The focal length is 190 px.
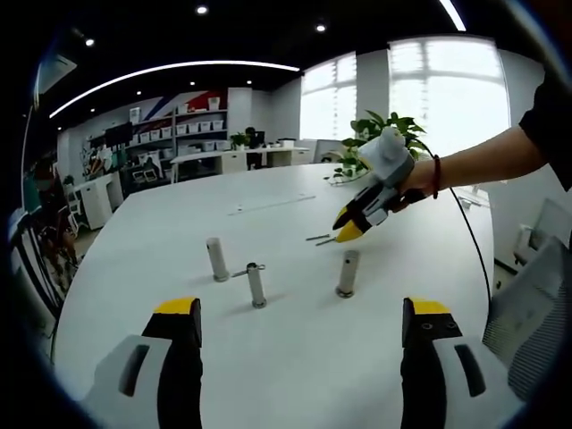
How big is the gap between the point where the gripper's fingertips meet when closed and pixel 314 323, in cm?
10.4

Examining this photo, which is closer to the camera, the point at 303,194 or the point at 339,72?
the point at 303,194

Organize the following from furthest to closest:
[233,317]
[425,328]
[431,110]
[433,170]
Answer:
[431,110] → [433,170] → [233,317] → [425,328]

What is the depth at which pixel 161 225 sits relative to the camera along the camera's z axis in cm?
40.6

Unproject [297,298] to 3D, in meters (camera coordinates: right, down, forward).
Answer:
(-0.001, 0.107, 0.231)

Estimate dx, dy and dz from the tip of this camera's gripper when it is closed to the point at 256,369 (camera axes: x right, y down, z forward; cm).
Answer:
(-4.3, 9.0, 2.1)

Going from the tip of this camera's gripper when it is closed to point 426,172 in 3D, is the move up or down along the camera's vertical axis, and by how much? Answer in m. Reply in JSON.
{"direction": "up", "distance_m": 0.126}

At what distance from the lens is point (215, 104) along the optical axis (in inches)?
164.52

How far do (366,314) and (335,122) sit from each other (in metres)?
3.637

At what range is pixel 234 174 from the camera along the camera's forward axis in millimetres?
967

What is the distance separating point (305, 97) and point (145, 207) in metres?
4.364

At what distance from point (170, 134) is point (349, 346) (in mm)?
5526

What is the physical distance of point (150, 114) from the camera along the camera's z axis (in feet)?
11.443

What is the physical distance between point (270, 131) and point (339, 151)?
13.116ft

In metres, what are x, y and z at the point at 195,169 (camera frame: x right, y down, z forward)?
(-2.178, -1.017, 3.505)

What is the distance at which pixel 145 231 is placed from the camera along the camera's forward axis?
1.205 feet

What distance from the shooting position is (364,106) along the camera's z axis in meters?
2.489

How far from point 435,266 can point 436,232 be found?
0.546 ft

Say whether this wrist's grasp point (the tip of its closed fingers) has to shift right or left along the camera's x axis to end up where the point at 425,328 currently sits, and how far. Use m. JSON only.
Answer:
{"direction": "right", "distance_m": 0.055}

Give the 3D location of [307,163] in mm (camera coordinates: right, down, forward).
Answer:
(170, -1001, 3398)

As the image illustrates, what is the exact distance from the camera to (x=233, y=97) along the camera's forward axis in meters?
4.434

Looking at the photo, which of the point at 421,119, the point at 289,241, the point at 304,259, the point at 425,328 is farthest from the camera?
the point at 421,119

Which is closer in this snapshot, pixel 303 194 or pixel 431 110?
pixel 303 194

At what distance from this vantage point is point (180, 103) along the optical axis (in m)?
3.828

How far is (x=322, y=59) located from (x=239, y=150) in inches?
104.01

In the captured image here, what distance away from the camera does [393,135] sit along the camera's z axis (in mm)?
221
